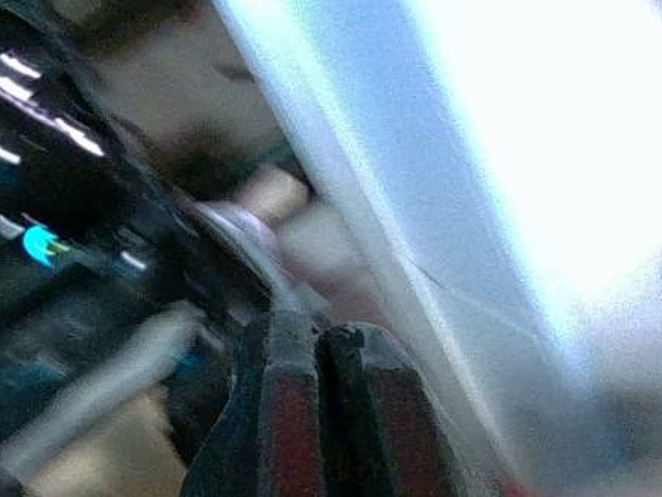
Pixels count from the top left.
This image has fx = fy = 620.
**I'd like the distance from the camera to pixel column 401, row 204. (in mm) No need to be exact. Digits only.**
325

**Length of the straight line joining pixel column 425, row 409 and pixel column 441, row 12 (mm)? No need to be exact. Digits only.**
182

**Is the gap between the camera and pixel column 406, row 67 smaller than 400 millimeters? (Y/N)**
Y

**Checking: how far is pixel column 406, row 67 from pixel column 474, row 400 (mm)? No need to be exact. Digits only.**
241

